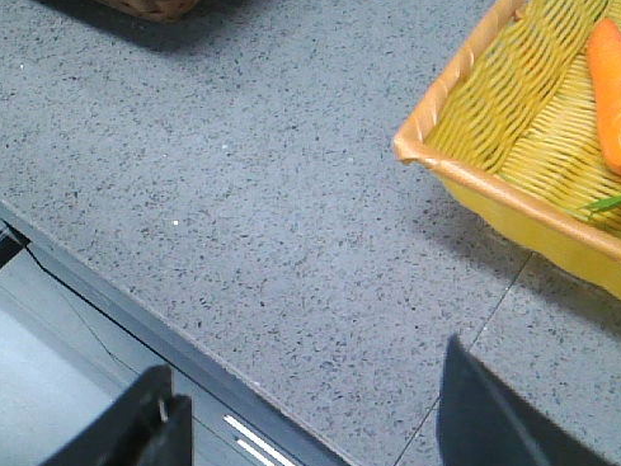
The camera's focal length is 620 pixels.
Q1. I want to know how far point 127,9 is from the camera. No need to be exact. Reply in plain English.
A1. Point 127,9 has a depth from the camera of 45 centimeters.

Q2. I want to know how far point 577,254 is from the camera. No need to be exact. Reply in plain English.
A2. Point 577,254 has a depth from the camera of 28 centimeters.

Q3. I want to know how far point 553,191 is from the camera. No need to be exact. Reply in plain English.
A3. Point 553,191 has a depth from the camera of 35 centimeters.

